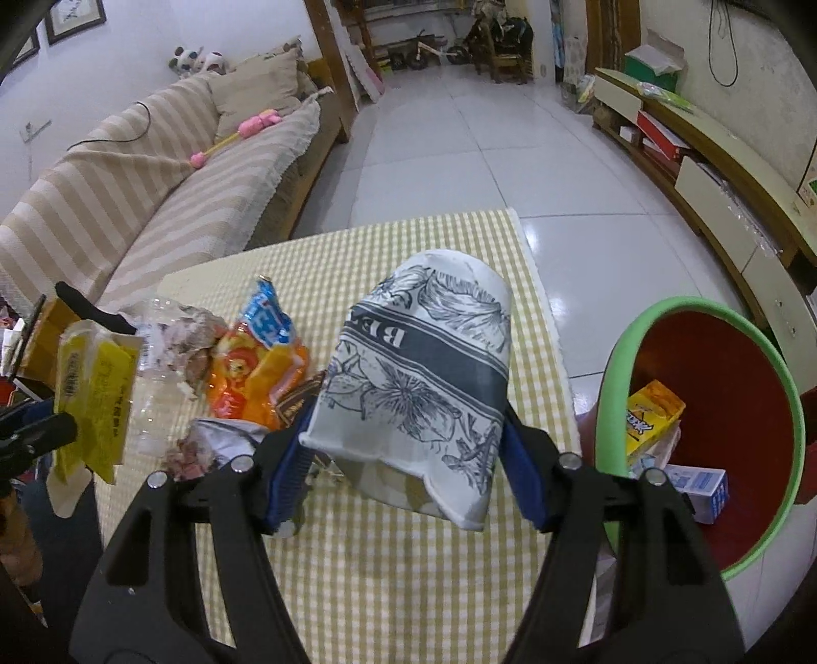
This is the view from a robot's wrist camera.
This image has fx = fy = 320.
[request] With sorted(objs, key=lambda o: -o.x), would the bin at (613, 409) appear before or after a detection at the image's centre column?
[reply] Before
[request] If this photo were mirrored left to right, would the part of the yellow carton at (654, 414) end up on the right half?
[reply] No
